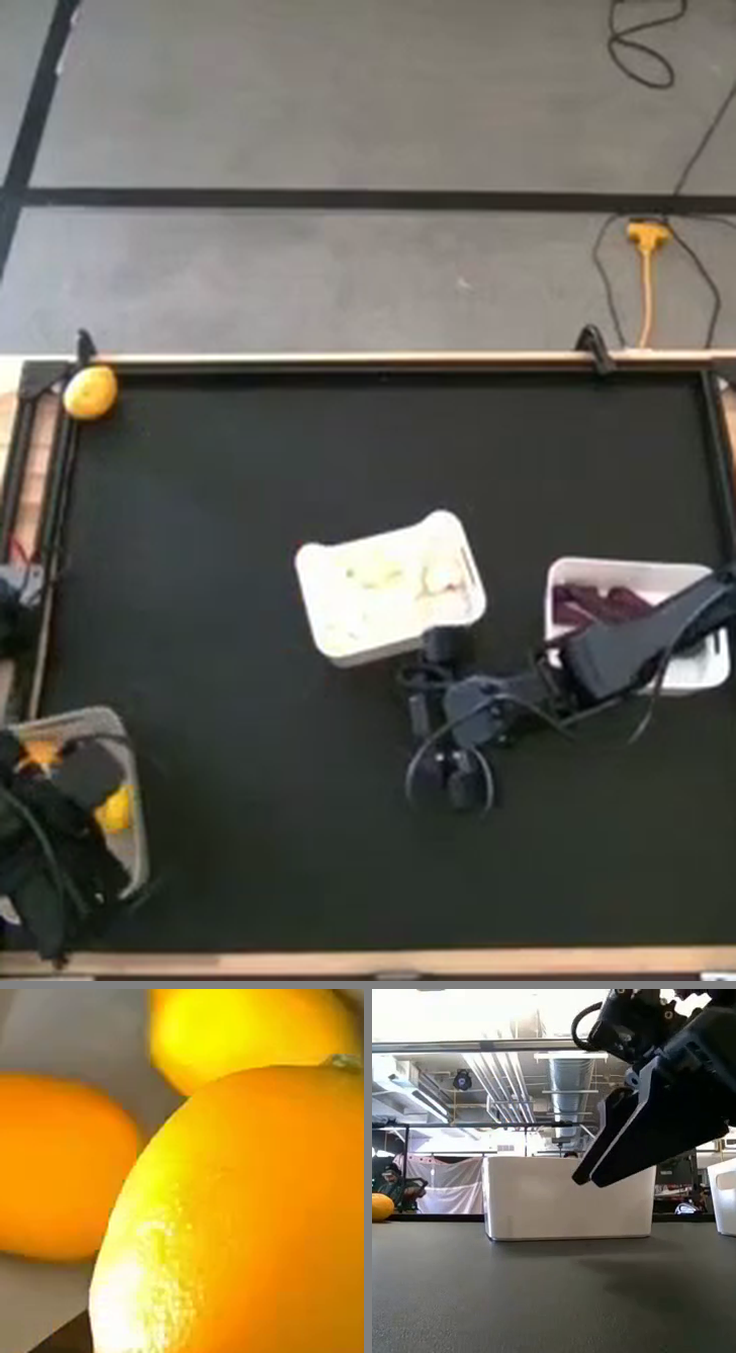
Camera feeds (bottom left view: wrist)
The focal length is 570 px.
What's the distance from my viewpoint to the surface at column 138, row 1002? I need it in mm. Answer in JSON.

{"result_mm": 199}

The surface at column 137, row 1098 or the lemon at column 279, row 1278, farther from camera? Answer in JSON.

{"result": "surface at column 137, row 1098"}

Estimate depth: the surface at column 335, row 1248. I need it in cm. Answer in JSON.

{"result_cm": 6.4}

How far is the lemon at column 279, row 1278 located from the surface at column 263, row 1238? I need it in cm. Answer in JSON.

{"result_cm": 0.5}

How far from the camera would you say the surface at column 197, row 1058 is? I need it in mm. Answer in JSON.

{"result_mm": 168}

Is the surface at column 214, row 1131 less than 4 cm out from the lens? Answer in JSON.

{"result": false}

